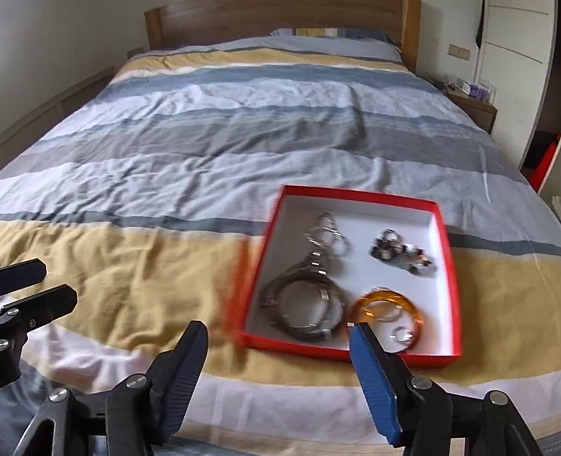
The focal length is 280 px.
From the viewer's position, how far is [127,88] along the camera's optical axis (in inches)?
45.84

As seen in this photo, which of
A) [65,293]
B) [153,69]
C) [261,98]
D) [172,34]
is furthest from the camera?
[172,34]

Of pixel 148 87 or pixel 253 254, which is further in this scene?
pixel 148 87

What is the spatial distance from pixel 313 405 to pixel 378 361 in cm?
14.9

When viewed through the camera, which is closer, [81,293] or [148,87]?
[81,293]

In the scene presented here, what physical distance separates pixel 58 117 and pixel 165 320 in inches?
78.26

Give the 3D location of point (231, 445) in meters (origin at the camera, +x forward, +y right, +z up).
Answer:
(0.173, -0.040, -0.172)

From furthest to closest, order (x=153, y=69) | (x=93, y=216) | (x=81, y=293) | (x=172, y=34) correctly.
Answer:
(x=172, y=34), (x=153, y=69), (x=93, y=216), (x=81, y=293)

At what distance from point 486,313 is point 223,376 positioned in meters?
0.283

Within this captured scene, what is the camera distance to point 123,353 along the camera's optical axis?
23.1 centimetres

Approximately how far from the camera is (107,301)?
0.900 feet

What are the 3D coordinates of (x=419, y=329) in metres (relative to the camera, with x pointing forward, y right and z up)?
(0.238, 0.137, -0.097)

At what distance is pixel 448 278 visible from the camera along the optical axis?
25.7 centimetres

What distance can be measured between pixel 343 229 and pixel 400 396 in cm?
29.1

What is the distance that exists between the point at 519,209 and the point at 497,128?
1424mm

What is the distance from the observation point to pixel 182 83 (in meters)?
1.013

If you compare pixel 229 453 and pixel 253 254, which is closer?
pixel 229 453

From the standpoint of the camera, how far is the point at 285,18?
4.713ft

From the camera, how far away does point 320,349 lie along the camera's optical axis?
215mm

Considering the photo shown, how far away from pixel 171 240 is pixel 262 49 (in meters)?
1.366

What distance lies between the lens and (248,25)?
58.73 inches

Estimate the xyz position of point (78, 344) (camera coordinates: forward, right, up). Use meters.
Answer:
(0.233, -0.226, -0.124)

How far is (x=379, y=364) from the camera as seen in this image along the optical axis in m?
0.079
